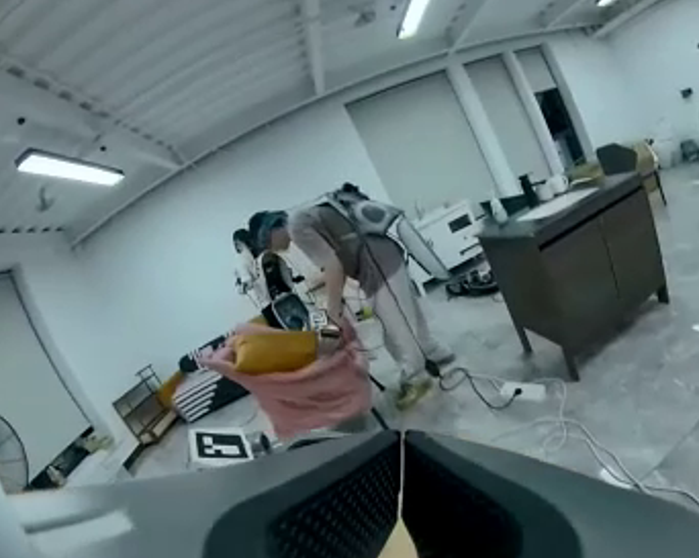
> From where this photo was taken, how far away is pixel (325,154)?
around 3.894 m
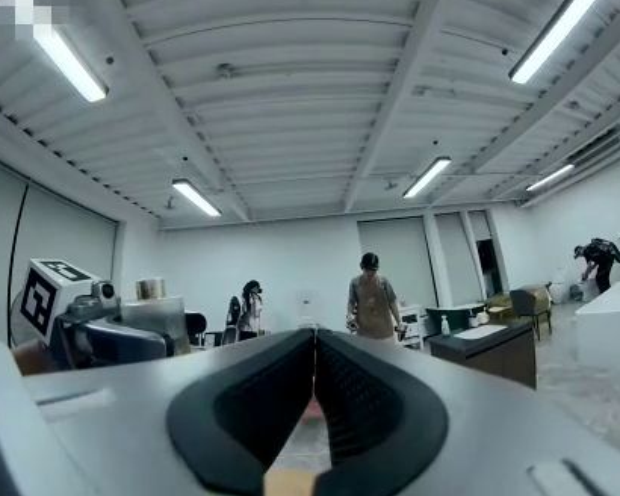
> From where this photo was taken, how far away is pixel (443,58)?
around 1.328 m
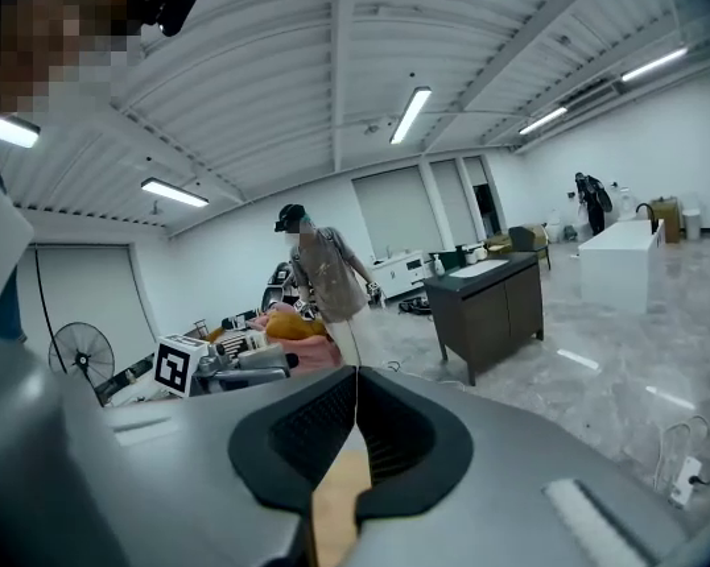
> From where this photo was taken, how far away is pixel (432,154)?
around 3.912 m
